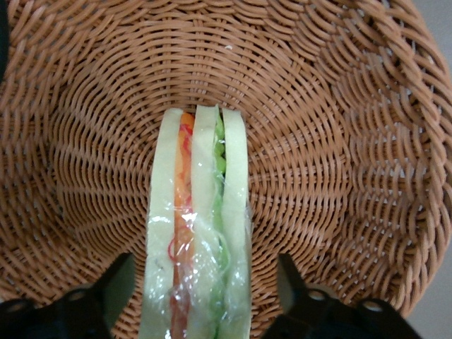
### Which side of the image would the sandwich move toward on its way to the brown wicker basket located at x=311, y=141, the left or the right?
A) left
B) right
B) right

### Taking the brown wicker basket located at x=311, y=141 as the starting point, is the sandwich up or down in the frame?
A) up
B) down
B) down

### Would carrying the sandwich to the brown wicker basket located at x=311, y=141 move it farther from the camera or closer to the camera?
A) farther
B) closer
A) farther

